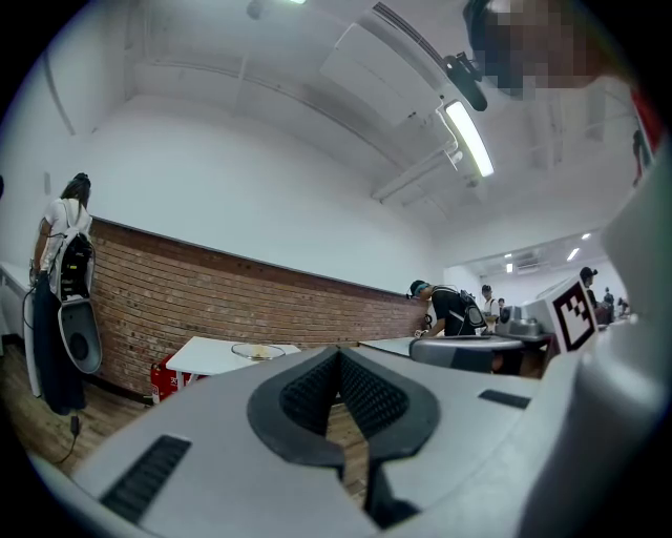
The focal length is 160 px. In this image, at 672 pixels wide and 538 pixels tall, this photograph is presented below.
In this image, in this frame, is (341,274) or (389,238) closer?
(341,274)

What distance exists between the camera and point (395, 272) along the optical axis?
2.260m

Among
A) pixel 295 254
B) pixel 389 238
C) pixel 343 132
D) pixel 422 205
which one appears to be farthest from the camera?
pixel 422 205

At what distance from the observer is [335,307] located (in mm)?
1757

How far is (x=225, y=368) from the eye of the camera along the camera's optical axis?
60.4 centimetres

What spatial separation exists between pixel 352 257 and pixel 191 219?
163.1 cm

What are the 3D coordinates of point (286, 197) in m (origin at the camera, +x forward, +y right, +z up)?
(1.509, -0.501, 0.740)

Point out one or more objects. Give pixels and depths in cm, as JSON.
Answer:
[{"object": "lid", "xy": [258, 350], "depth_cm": 88.6}]

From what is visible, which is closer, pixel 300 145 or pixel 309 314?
pixel 309 314

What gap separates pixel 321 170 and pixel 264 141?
78.5 centimetres

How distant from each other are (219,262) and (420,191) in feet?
10.093

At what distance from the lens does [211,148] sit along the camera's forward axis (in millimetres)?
1121

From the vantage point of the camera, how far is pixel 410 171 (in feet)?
6.061

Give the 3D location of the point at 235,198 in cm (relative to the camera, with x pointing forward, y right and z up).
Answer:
(123.0, -89.6, 64.2)

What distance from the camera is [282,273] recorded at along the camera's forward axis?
4.936ft

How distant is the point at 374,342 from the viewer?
6.185ft

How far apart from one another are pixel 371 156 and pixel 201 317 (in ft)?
9.033

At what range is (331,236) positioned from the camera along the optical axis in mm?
1736
